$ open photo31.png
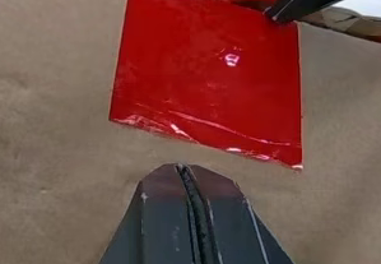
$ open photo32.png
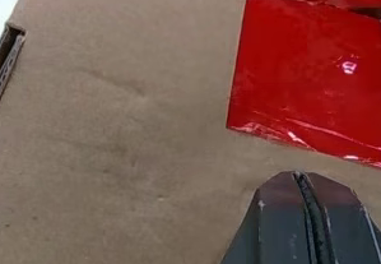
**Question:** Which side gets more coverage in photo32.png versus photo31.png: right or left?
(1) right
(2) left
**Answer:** 2

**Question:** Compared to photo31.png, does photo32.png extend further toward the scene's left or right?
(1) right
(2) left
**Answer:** 2

